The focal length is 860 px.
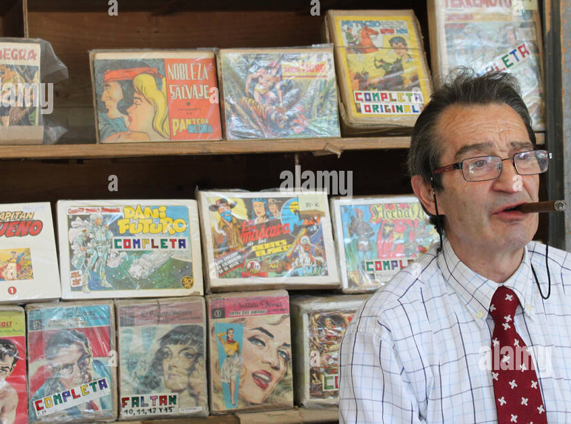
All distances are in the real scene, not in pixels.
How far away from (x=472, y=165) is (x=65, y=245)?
1.27 metres

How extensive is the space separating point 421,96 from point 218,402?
1092 millimetres

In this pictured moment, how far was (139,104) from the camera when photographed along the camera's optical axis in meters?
2.49

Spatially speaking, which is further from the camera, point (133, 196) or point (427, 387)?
point (133, 196)

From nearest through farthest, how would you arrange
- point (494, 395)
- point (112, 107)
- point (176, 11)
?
point (494, 395) < point (112, 107) < point (176, 11)

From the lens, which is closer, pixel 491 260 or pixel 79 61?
pixel 491 260

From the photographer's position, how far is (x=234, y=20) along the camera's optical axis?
2978 millimetres

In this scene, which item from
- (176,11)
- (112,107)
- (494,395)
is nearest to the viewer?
(494,395)

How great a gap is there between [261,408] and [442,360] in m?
1.05

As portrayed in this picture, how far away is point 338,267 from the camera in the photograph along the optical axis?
2.55 m

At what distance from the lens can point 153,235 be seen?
2462mm

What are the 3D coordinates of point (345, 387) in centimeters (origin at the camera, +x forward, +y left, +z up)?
(151, -11, -31)

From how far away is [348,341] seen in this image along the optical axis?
60.7 inches

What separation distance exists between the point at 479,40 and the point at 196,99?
0.88 meters

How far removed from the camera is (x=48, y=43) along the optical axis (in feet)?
8.07

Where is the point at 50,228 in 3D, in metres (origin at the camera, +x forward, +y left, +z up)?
(2.40, 0.65, -0.05)

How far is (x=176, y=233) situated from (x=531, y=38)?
4.04ft

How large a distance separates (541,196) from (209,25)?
1.25 metres

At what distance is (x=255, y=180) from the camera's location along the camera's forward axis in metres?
2.97

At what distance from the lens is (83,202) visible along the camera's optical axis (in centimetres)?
245

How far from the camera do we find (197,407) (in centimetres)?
243

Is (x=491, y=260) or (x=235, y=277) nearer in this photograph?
(x=491, y=260)

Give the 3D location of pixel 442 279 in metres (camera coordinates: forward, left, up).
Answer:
(1.61, -0.30, -0.13)
